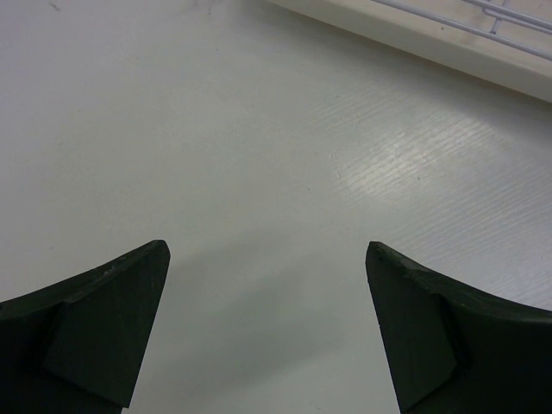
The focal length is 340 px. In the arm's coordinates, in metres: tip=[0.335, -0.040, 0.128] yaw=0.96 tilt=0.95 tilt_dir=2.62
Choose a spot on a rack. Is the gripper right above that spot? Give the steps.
Rack: pixel (533, 21)
Spot straight below the gripper: (290, 240)
Offset right in the image ≈ 0.161 m
Offset up in the image ≈ 0.140 m
Image right, in the arm's axes = (cos(yaw), sin(yaw)) = (cos(0.96), sin(0.96)) = (0.574, 0.819)
Image up, in the arm's axes = (-sin(yaw), cos(yaw)) = (-0.819, 0.574)
Move = offset right × image right + offset up × image up = 0.161 × (0.574, 0.819) + 0.140 × (-0.819, 0.574) = (-0.022, 0.212) m
New position = tip + move = (0.335, -0.040) + (-0.022, 0.212) = (0.313, 0.172) m
Length of the move = √((-0.022)² + 0.212²) = 0.213 m
Lined up (within 0.02 m)? 0.213 ≥ 0.02, so no
